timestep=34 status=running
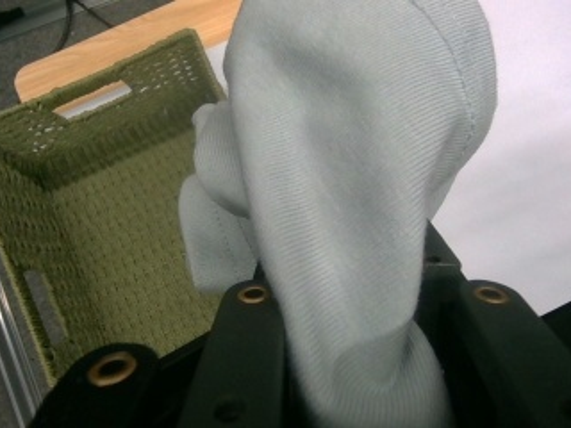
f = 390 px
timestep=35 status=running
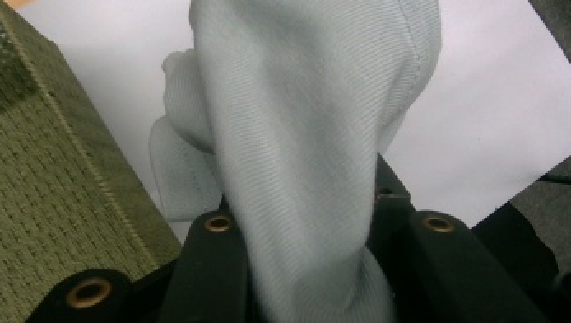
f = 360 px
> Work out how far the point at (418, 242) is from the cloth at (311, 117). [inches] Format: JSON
{"result_in": 1.3}
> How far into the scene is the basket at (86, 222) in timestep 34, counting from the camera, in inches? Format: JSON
{"result_in": 19.7}
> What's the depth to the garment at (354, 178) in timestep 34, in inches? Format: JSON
{"result_in": 2.8}
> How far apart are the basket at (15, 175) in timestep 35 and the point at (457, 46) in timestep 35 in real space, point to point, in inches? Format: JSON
{"result_in": 21.2}
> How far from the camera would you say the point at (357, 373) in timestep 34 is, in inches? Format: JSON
{"result_in": 2.7}
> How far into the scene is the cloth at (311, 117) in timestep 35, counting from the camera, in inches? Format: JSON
{"result_in": 2.9}
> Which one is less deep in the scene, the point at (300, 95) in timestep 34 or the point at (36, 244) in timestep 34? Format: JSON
{"result": "point at (300, 95) in timestep 34"}
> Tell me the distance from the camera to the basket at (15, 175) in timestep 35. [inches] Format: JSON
{"result_in": 14.3}
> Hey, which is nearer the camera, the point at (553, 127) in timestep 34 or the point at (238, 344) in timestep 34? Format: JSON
{"result": "point at (238, 344) in timestep 34"}
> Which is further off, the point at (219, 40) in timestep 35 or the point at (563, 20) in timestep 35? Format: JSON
{"result": "point at (563, 20) in timestep 35"}
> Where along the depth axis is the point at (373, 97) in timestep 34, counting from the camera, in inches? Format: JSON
{"result_in": 2.7}
